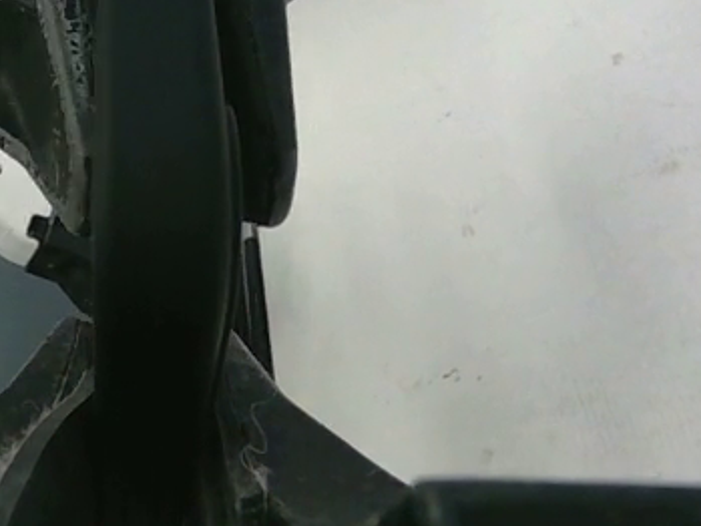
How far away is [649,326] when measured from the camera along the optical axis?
42.8cm

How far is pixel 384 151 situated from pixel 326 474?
49.6cm

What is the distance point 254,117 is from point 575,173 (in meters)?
0.384

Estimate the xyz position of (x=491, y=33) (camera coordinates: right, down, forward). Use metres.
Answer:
(0.084, -0.143, 0.566)

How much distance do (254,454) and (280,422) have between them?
0.010 meters

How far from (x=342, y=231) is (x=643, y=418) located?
21.6 cm

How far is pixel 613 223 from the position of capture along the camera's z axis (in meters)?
0.460

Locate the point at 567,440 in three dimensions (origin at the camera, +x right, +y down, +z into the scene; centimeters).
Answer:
(9.4, 7.9, 42.4)

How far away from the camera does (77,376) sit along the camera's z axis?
10.9 centimetres

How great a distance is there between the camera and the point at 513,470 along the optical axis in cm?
43.2

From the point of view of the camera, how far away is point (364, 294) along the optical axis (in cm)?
52.7

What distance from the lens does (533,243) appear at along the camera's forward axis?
18.95 inches

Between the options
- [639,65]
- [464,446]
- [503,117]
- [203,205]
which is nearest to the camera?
[203,205]

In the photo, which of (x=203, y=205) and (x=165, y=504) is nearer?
(x=203, y=205)

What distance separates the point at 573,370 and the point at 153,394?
0.369m

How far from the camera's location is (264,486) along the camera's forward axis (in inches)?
3.13

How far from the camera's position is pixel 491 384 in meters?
0.456

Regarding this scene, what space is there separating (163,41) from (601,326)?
381 millimetres

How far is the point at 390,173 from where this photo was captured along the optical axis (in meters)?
0.560

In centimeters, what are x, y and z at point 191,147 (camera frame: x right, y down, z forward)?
(-1.5, -1.1, 8.1)

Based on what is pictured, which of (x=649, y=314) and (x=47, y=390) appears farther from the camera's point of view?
(x=649, y=314)

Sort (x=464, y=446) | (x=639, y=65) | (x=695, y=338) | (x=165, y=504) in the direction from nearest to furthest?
(x=165, y=504) < (x=695, y=338) < (x=464, y=446) < (x=639, y=65)

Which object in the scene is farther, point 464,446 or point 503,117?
point 503,117
